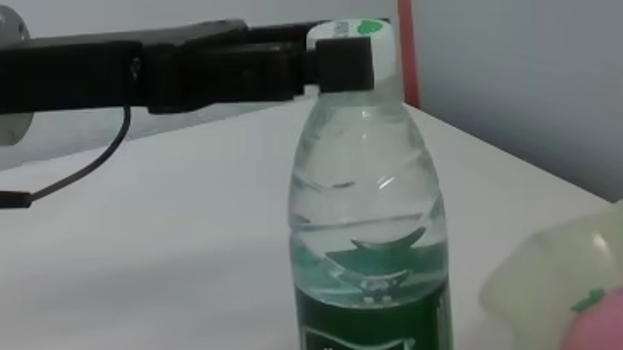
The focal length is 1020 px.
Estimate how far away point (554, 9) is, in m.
0.701
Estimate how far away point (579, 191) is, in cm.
63.6
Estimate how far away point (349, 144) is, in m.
0.365
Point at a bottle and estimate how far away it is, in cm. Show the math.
Position in the image: (364, 203)
Edges: (291, 231), (443, 223)
Size in the image = √((443 − 291)² + (231 − 223)²) = 152 px
True size ≈ 5.5 cm
Distance from the camera = focal length × true size ÷ size in the image = 1020 × 5.5 ÷ 152 = 36.9 cm
